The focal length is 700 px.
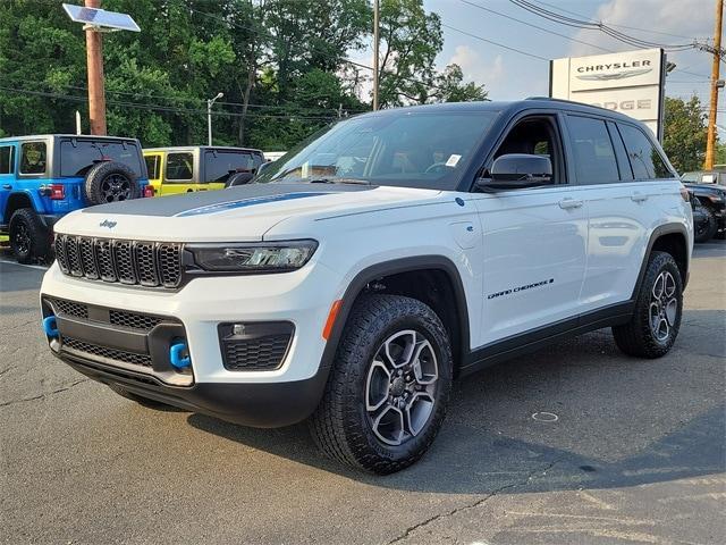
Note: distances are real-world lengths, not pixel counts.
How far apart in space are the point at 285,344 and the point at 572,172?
2595 millimetres

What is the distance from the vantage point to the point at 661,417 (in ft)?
13.6

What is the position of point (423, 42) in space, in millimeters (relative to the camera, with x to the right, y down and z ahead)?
(5189, -19642, 59531)

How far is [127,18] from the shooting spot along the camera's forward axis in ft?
50.8

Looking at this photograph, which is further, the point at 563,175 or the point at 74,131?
the point at 74,131

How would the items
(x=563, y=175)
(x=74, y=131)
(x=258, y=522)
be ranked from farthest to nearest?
(x=74, y=131) > (x=563, y=175) > (x=258, y=522)

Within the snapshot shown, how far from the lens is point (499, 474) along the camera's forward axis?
10.9 feet

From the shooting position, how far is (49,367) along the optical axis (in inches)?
203

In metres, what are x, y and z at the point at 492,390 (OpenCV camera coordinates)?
(0.86, 0.78, 4.62)

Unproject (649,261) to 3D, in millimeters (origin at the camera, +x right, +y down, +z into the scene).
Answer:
(2203, -83, 5355)

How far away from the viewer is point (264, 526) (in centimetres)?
283

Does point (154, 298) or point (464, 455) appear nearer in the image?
point (154, 298)

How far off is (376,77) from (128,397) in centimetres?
2480

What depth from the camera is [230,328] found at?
111 inches

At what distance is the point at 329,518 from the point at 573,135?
3046 mm

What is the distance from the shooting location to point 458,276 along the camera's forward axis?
11.5 ft

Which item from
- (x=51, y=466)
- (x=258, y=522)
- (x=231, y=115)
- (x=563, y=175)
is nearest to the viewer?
(x=258, y=522)

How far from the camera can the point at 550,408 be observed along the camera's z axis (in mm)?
4285

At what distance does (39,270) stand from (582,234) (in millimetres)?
8663

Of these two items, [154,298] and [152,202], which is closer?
[154,298]

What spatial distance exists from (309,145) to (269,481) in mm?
2393

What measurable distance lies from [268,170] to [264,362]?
7.04ft

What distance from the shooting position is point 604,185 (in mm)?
4793
